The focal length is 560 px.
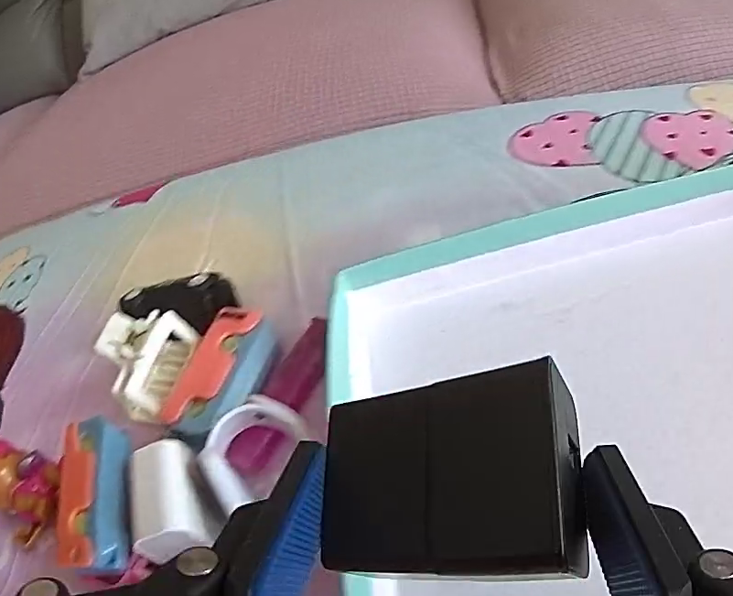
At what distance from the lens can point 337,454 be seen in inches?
4.56

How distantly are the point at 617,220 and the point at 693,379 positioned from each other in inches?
3.25

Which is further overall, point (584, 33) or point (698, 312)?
point (584, 33)

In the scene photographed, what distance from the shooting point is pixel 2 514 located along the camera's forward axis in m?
0.259

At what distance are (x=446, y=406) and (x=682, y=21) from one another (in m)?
0.469

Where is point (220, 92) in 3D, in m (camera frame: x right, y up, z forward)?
(-0.152, 0.205, 0.532)

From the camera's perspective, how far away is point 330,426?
12.1 cm

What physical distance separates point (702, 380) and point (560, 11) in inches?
16.71

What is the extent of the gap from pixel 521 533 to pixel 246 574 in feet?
0.150

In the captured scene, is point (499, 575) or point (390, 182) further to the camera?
point (390, 182)

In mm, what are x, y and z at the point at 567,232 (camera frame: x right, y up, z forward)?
(90, 30, 240)

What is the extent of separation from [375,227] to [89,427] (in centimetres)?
18.3

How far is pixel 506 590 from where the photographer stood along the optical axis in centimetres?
16.6

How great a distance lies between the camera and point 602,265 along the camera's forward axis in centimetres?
24.1

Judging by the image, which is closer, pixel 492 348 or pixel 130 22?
pixel 492 348

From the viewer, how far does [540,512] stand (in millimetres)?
87

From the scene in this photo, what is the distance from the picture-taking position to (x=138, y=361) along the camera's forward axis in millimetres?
254

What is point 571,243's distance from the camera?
9.56 inches

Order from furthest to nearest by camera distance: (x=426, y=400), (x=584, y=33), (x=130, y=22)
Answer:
(x=130, y=22)
(x=584, y=33)
(x=426, y=400)

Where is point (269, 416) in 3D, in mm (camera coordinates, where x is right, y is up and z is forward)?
(-40, -48, 225)

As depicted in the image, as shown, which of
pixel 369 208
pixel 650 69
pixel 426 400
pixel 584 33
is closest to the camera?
pixel 426 400

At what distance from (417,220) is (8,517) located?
292 millimetres

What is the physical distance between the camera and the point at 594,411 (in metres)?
0.198
